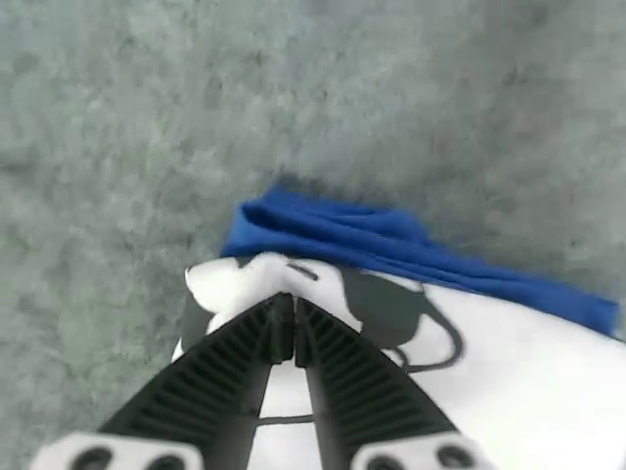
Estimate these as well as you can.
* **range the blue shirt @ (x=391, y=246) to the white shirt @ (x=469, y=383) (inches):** 2
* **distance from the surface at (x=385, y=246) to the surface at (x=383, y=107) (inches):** 2
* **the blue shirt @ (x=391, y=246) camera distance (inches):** 5
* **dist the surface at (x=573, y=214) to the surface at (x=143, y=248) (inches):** 6
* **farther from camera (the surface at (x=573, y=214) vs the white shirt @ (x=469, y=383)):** surface at (x=573, y=214)
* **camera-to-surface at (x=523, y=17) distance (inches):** 6
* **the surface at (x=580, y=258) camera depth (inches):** 7
